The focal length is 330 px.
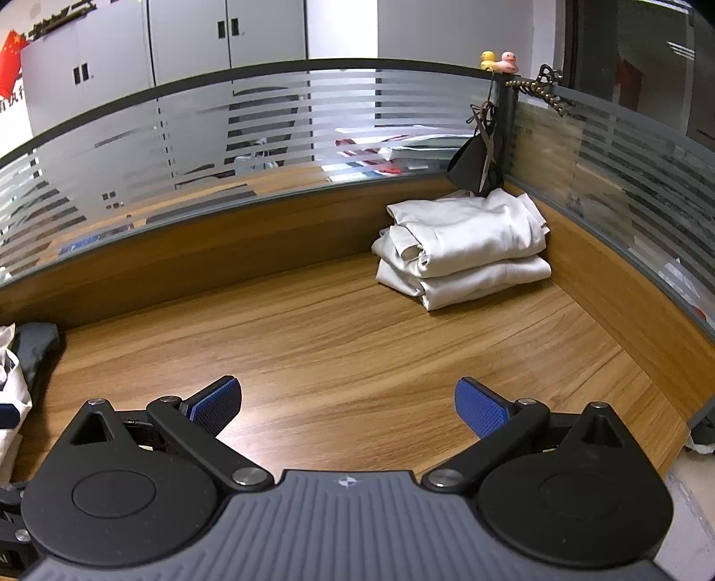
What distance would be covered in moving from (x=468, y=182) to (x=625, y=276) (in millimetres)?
343

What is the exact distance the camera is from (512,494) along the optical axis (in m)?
0.049

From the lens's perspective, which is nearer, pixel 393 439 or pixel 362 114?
pixel 393 439

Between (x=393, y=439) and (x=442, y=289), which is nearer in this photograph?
(x=393, y=439)

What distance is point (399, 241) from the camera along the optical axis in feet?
1.533

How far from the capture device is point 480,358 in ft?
1.254

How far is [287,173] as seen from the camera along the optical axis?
1.600ft

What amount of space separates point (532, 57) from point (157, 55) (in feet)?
6.853

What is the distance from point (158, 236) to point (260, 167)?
187 mm

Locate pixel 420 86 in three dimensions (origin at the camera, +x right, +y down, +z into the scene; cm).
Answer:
(10.3, -37.6, 47.6)

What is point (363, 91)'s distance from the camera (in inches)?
18.05

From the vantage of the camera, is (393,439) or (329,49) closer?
(393,439)

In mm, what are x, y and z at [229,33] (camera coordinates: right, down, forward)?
(-763, -1594, 1350)

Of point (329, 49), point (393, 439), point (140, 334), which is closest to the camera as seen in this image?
point (393, 439)

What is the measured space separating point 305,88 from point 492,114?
0.354m

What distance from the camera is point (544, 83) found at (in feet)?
1.392

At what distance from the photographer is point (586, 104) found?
0.366 m

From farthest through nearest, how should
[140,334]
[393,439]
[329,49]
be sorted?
[329,49] → [140,334] → [393,439]

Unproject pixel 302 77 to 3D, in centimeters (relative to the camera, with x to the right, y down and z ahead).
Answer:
(-8.6, -34.0, 40.6)

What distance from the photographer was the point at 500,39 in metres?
1.082

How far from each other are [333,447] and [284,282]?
0.946 ft

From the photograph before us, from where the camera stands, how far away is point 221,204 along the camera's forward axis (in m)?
0.438

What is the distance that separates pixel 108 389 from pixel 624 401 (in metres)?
0.677
